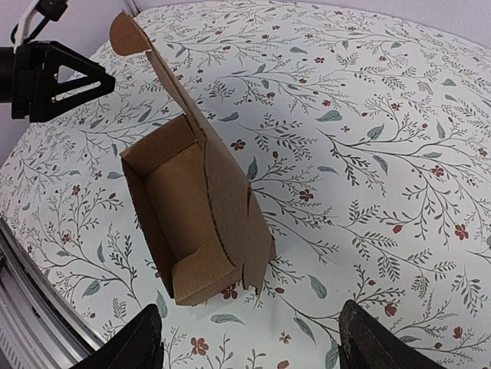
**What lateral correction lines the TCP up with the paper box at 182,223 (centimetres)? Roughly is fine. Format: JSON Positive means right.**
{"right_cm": -7}

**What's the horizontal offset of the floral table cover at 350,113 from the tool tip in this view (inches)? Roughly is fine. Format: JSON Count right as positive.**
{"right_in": 5}

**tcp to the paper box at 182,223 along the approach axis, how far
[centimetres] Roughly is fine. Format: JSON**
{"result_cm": 17}

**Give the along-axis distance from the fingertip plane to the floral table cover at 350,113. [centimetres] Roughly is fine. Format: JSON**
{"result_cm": 25}

